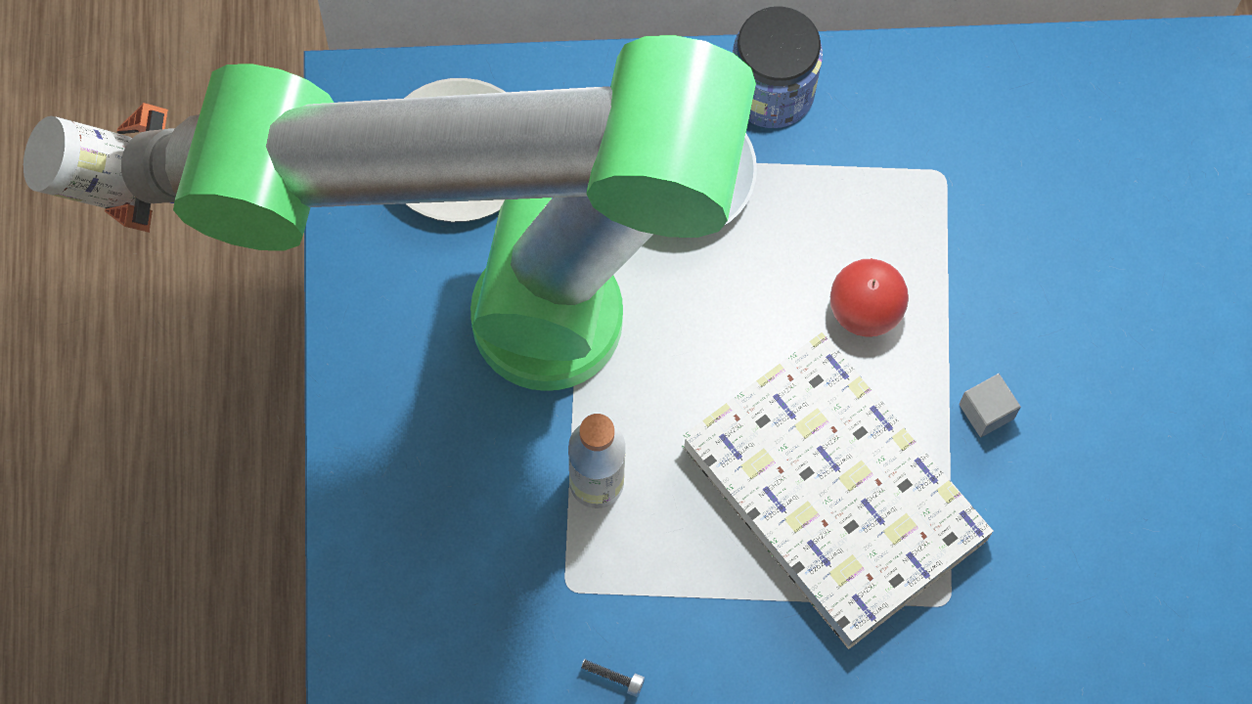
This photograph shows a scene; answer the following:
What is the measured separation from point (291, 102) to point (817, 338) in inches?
22.05

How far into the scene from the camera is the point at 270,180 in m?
1.88

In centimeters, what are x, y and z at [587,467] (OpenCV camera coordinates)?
(-3.4, 10.1, 205.9)

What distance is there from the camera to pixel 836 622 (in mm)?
2097

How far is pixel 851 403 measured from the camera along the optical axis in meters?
2.17

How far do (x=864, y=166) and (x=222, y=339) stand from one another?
107.0 cm

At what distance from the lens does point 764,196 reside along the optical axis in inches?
89.44

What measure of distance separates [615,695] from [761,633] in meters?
0.14

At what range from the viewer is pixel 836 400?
2168 mm

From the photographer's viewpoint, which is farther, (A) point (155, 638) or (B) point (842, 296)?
(A) point (155, 638)

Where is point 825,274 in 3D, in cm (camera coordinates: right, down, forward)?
(18.8, -7.4, 224.5)

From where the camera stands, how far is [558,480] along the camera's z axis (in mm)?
2173

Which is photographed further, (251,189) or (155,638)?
(155,638)

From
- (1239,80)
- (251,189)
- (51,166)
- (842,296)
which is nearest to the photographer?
(251,189)

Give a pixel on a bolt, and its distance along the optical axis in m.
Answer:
(616,677), 2.098 m

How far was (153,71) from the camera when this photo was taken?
316.2 cm

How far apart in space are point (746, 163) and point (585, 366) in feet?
0.85

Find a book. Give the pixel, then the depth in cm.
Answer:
(835, 489), 213.9 cm

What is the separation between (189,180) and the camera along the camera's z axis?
1.89 metres
